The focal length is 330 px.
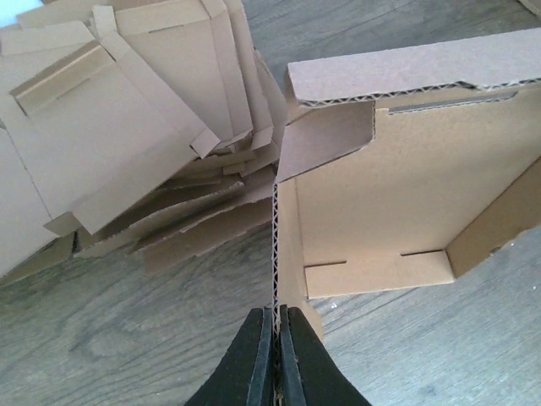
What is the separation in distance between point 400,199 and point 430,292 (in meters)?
0.21

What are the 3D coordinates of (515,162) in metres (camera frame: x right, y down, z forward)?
(0.128, -0.023, 0.174)

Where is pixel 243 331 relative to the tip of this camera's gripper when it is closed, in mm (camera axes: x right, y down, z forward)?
(-8, -6, -20)

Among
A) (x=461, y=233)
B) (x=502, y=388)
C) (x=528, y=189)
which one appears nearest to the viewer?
(x=528, y=189)

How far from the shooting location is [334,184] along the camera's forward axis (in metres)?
0.18

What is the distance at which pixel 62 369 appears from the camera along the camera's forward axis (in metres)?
0.35

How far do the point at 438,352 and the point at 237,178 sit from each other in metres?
0.29

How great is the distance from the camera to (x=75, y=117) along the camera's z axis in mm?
411

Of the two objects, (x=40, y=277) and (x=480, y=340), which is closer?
(x=480, y=340)

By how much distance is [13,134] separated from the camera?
15.99 inches

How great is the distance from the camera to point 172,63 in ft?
1.47

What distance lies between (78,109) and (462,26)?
545mm

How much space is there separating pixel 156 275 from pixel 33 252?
0.394 ft

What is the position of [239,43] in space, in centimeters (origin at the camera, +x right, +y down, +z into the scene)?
(-4.6, -21.8, 44.2)

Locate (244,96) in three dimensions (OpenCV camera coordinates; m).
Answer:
(-0.036, -0.136, 0.412)

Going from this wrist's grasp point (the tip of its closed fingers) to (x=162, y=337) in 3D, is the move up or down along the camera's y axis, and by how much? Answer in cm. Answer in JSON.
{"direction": "down", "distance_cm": 10.6}

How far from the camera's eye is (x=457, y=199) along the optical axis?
0.21 m

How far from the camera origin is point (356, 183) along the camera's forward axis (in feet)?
0.59

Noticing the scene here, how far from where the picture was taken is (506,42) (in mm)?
100

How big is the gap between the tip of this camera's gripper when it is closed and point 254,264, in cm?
28.3

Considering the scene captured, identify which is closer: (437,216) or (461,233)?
(437,216)

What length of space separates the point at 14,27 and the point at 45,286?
1.183ft

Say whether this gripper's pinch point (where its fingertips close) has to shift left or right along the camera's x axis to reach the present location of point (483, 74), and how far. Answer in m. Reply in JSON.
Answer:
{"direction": "right", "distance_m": 0.058}

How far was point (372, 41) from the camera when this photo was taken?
18.69 inches

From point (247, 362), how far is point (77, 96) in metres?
0.47

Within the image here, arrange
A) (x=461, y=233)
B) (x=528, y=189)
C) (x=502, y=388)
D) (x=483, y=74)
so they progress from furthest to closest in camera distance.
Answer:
(x=502, y=388) > (x=461, y=233) > (x=528, y=189) > (x=483, y=74)

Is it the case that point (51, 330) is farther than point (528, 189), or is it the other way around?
point (51, 330)
